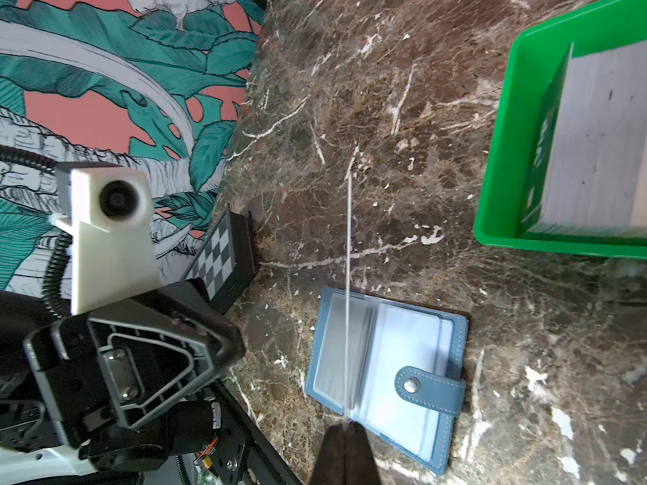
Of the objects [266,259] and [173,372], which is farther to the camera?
[266,259]

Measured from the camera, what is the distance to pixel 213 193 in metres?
0.745

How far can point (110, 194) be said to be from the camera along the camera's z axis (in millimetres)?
188

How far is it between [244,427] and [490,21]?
48.5cm

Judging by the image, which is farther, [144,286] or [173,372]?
[144,286]

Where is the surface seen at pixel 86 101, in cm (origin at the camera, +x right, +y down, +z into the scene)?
(-41.6, -23.1, 59.8)

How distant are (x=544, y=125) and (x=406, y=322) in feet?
0.513

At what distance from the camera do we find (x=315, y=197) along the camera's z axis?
0.410 meters

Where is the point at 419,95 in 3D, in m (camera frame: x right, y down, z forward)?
(0.095, -0.133, 0.310)

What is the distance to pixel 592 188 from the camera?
0.142 meters

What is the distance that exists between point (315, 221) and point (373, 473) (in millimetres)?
338

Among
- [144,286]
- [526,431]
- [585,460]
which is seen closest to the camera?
[585,460]

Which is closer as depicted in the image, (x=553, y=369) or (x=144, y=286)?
(x=553, y=369)

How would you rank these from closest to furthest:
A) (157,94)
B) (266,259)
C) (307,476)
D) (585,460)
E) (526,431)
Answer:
(585,460), (526,431), (307,476), (266,259), (157,94)

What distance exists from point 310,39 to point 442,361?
0.502m

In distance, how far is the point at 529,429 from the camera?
0.174 m

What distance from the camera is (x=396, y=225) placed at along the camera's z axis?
0.293 m

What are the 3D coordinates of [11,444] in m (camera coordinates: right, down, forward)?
(-0.238, 0.145, 0.248)

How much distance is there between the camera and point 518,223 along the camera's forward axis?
0.653 feet

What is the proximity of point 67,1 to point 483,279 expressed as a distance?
75.8 centimetres

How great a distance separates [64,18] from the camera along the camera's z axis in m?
0.573

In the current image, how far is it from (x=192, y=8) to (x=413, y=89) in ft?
1.958

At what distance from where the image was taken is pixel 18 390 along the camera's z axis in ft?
0.737
